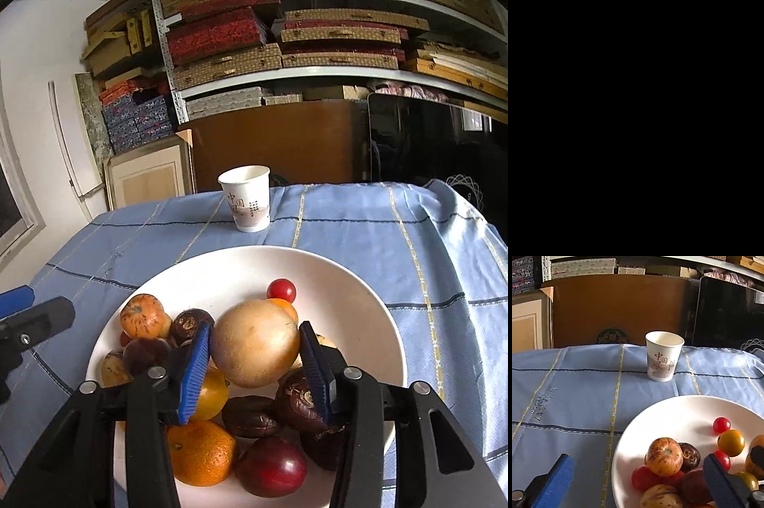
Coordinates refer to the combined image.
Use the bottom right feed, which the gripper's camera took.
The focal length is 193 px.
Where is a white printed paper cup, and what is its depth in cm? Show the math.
Pixel: (663, 355)
Edge pixels: (647, 351), (677, 361)
Size in pixels = sqrt((677 - 647)**2 + (361 - 351)**2) = 32 px
True size ~ 6.1 cm
Distance from the camera = focal length * true size / size in pixels = 193 * 6.1 / 32 = 36.8 cm
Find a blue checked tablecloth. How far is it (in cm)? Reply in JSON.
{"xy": [515, 420], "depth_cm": 28.2}
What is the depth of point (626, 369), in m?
0.409
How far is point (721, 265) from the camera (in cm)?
88.5
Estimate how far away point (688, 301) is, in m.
1.024
